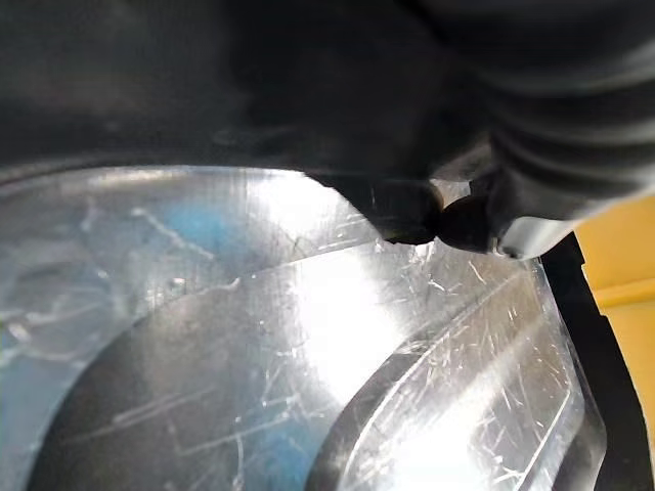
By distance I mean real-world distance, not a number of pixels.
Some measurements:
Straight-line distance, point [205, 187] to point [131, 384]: 5.4 cm.
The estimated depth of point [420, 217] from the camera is 12.5 cm.
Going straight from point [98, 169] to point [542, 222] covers 11.7 cm.
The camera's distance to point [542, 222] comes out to 8.4 cm.
